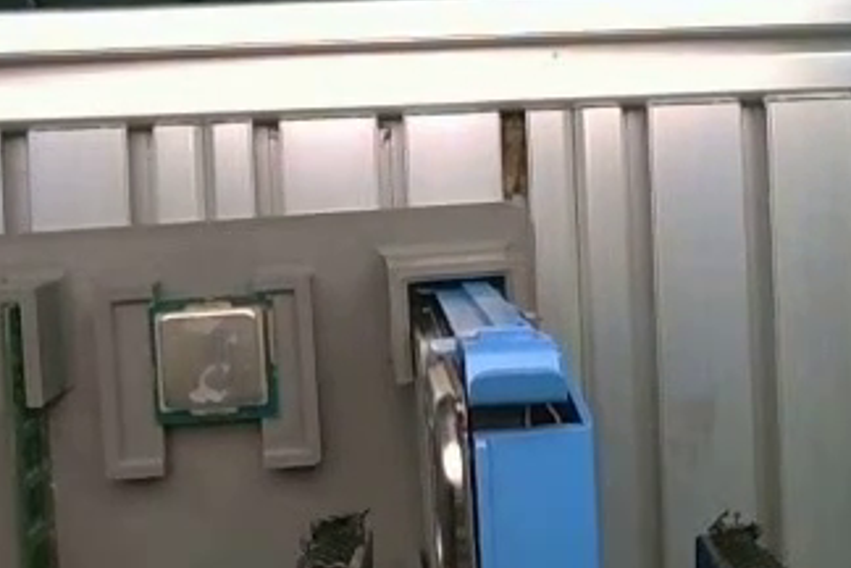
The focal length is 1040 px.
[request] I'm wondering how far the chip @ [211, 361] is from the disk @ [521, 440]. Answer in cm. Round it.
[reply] 16 cm
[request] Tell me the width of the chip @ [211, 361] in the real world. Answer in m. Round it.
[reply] 0.03 m
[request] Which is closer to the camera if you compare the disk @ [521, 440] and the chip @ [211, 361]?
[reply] the disk
